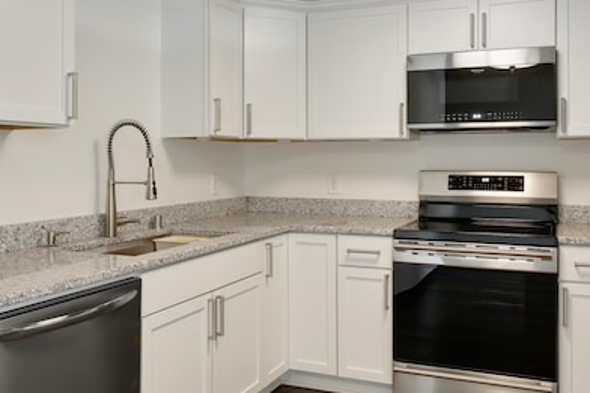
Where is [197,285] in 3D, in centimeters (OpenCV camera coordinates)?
(-39, 36, 241)

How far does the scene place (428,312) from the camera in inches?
113

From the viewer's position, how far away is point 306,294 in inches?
124

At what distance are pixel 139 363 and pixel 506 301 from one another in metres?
1.66

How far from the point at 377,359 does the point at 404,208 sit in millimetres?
932

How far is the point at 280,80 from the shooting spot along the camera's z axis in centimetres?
335

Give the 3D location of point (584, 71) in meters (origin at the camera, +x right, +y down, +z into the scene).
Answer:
(1.45, -0.62, 2.79)

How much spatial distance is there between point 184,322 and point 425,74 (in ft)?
5.83

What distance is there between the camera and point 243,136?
10.8 ft

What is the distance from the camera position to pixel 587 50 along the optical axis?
2.78 m

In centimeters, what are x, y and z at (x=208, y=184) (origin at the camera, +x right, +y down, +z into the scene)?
(-52, -8, 353)

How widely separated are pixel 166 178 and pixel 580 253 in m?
2.11

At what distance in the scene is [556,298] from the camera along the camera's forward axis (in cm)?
263

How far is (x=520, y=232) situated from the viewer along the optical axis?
9.12 ft

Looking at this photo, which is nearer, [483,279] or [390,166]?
[483,279]

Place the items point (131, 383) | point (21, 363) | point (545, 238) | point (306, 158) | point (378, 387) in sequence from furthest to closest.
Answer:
point (306, 158) > point (378, 387) > point (545, 238) > point (131, 383) > point (21, 363)

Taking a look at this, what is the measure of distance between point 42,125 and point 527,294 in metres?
2.16

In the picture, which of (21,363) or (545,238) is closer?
(21,363)

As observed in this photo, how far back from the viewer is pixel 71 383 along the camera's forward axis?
5.87 ft

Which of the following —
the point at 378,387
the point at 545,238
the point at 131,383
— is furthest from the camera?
the point at 378,387

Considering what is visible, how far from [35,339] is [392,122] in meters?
2.15

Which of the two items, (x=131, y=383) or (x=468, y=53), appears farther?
(x=468, y=53)

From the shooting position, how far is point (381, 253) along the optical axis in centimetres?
297
